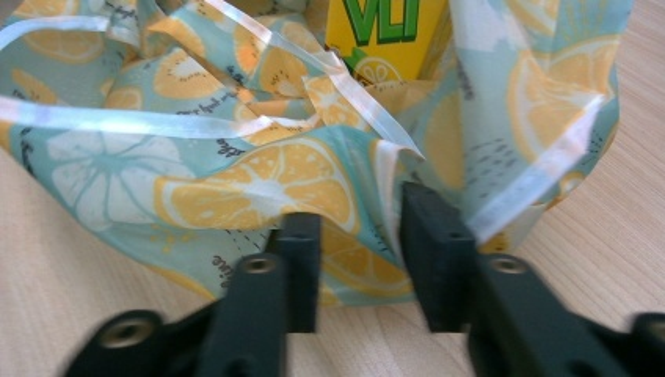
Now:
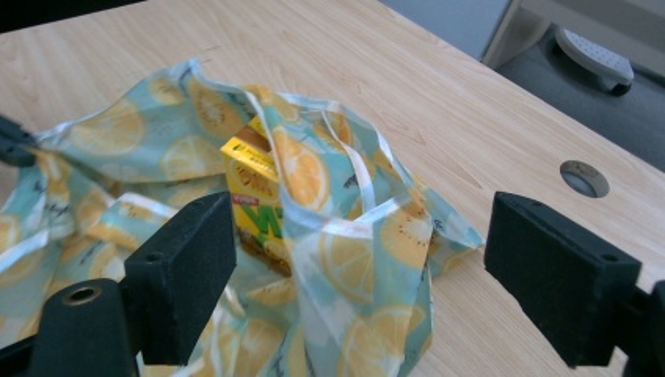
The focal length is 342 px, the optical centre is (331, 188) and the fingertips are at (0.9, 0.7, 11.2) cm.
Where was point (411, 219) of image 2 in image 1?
out of view
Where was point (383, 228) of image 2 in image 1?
out of view
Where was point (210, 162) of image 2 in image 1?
out of view
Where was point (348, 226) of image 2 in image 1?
out of view
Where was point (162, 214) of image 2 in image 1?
[235, 18]
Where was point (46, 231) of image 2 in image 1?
[107, 20]
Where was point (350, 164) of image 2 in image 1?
out of view
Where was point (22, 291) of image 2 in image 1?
[79, 77]
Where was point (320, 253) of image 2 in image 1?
out of view
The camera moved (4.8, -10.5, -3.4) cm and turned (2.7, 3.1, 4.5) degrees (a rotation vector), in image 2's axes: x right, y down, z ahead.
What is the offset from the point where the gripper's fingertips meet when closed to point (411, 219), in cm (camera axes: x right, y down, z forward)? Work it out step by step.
Same point in image 1: out of view, so can't triangulate
Depth by eye ≈ 17.0 cm
Right of the camera = (x − centre x) × depth ÷ focal length = (411 − 331) × 17.0 ÷ 342 = 4.0 cm
Down from the camera = (y − centre y) × depth ÷ focal length = (219 − 188) × 17.0 ÷ 342 = 1.5 cm
From the fingertips = (right, down, depth) − fingertips = (4.0, 1.5, 17.0) − (0.9, 0.7, 11.2) = (3.1, 0.8, 5.8) cm
If I closed now, would that point be between the fingertips? no
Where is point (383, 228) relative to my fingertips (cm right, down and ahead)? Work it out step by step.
Same point in image 1: out of view, so can't triangulate
Depth by eye ≈ 16.3 cm
Right of the camera = (x − centre x) × depth ÷ focal length = (383 − 331) × 16.3 ÷ 342 = 2.5 cm
Down from the camera = (y − centre y) × depth ÷ focal length = (228 − 188) × 16.3 ÷ 342 = 1.9 cm
From the fingertips = (right, down, depth) − fingertips = (2.5, 1.9, 16.3) − (0.9, 0.7, 11.2) = (1.6, 1.2, 5.1) cm
If I closed now, would that point be between the fingertips? no
